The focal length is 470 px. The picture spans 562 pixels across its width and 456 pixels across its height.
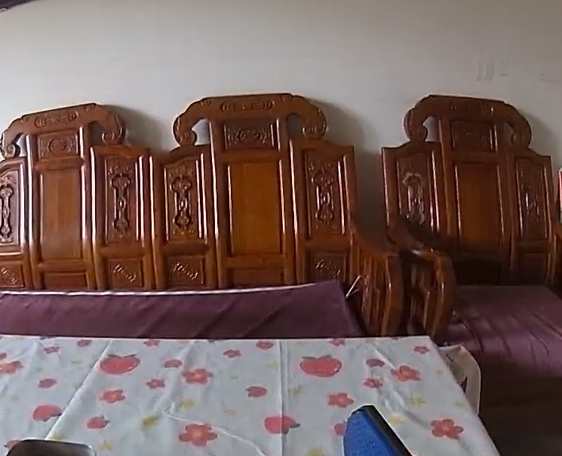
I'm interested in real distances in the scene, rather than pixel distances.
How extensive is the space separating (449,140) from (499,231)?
361 millimetres

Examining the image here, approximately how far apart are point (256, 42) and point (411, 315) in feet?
3.388

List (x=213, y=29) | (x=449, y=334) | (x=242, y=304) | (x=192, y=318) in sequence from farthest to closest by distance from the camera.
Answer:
(x=213, y=29) > (x=242, y=304) > (x=192, y=318) > (x=449, y=334)

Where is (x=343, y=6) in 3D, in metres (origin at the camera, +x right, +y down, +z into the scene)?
(0.265, -0.789, 1.535)

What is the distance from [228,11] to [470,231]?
1129 millimetres

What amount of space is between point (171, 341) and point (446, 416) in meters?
0.567

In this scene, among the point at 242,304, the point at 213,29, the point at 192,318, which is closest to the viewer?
the point at 192,318

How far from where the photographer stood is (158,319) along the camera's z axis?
1283mm

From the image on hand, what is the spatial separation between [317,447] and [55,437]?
39.5 centimetres

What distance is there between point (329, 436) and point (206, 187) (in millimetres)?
1091

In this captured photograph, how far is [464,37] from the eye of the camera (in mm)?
1554

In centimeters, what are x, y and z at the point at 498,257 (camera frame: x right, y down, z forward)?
(80.0, 8.1, 155.9)

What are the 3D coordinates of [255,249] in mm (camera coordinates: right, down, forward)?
(-87, 71, 1571)

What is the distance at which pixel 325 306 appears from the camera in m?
1.356

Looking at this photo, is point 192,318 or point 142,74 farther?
point 142,74

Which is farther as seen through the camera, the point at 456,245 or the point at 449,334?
the point at 456,245

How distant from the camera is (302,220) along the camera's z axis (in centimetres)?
157.2

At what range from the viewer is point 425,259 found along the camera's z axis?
1.105 meters

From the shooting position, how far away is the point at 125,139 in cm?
161.6

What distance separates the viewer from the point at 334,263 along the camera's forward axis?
157.0 centimetres

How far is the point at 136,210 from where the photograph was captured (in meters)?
1.571

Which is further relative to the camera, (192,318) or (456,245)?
(456,245)

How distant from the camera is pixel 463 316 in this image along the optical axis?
4.053 feet
